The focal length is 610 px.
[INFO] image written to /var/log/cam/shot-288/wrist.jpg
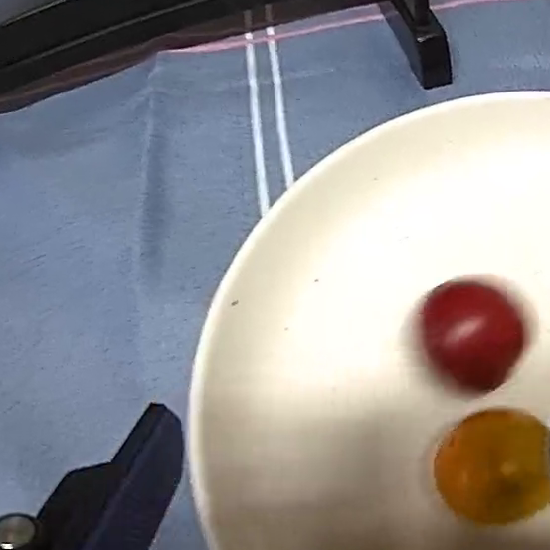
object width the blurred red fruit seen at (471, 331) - 0.037 metres.
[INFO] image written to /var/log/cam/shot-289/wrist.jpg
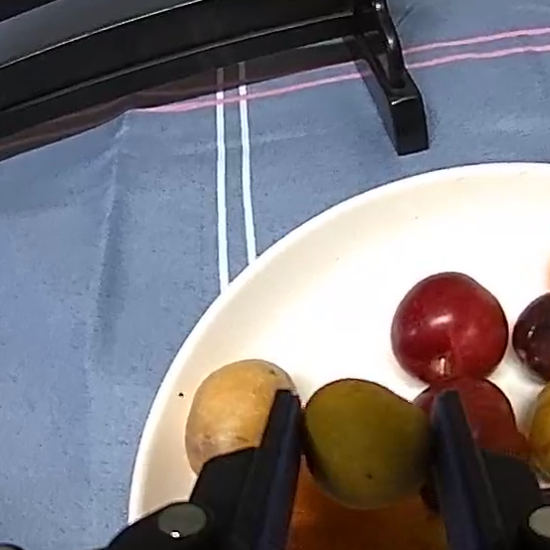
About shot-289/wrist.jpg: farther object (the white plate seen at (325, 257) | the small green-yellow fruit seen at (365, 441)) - The white plate.
